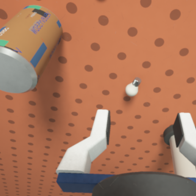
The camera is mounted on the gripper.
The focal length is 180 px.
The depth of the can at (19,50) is 207 mm.
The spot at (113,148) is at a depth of 555 mm.
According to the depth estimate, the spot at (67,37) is 312 mm from the camera.
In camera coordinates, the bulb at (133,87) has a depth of 344 mm.
